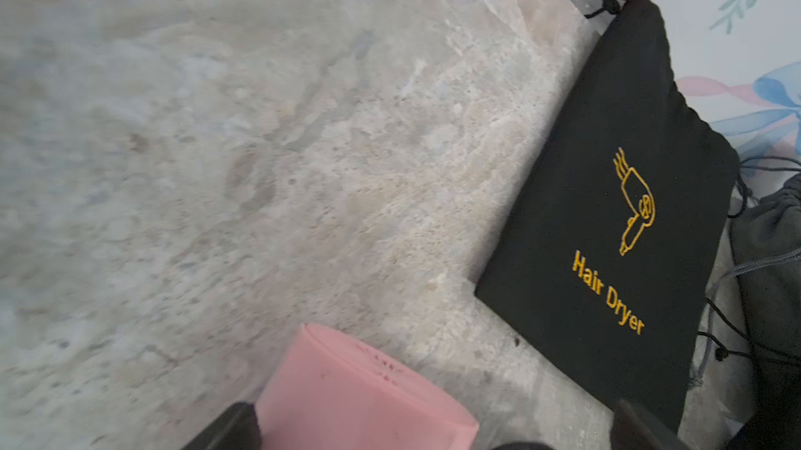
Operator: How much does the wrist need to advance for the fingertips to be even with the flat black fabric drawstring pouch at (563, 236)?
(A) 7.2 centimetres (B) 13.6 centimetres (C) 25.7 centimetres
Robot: B
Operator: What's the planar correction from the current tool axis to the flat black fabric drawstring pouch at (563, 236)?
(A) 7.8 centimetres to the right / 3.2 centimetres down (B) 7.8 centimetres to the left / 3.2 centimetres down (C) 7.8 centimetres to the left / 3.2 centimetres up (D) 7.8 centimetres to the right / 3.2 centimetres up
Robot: A
